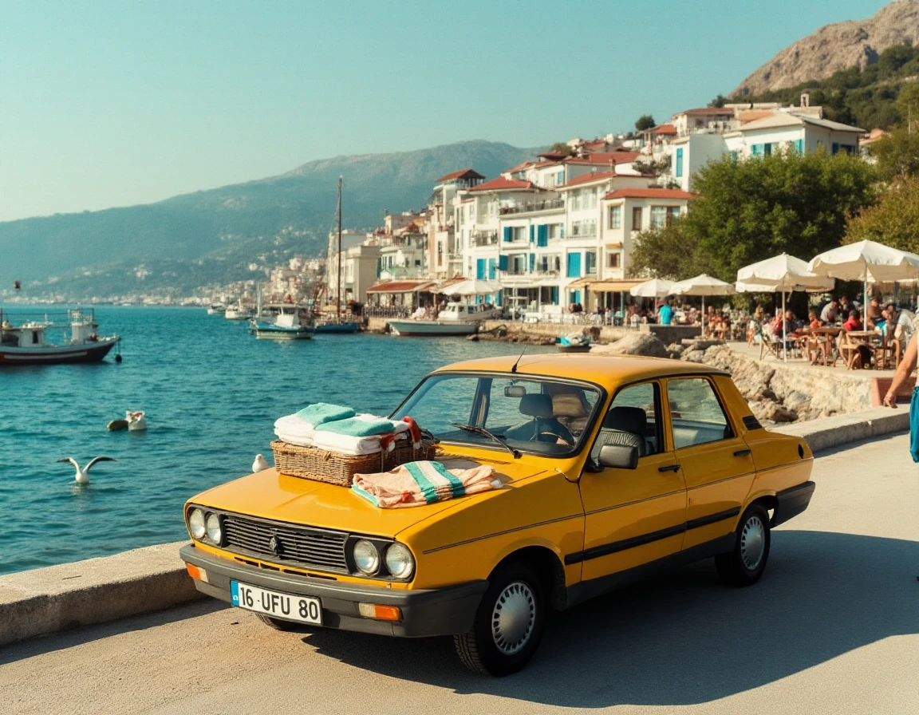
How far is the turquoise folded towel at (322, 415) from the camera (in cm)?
569.9
